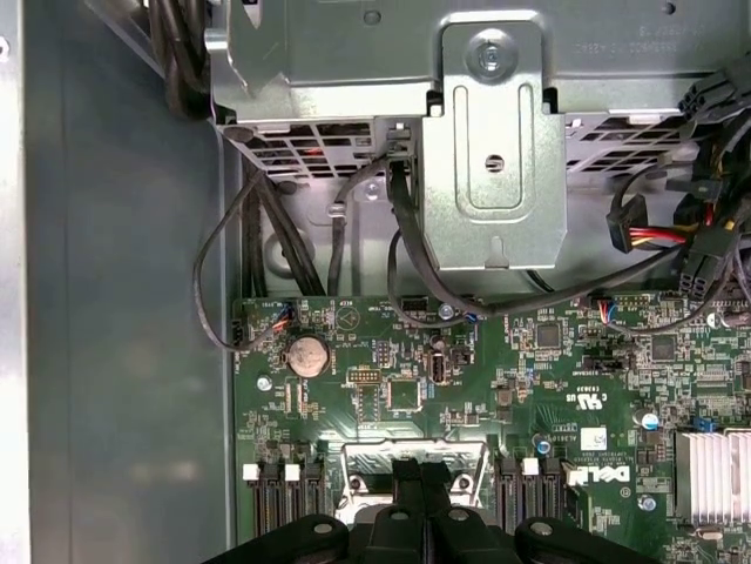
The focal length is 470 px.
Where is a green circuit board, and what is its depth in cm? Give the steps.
Position in the image: (507, 382)
Opposite edges: (236, 426), (673, 432)
Size in pixels = √((673 - 236)² + (432 - 426)²) = 437 px
Actual size ≈ 22.6 cm
Distance from the camera = focal length · actual size / size in pixels = 470 · 22.6 / 437 = 24.3 cm
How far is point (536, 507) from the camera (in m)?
0.234
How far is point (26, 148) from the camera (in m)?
0.108
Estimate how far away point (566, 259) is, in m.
0.249
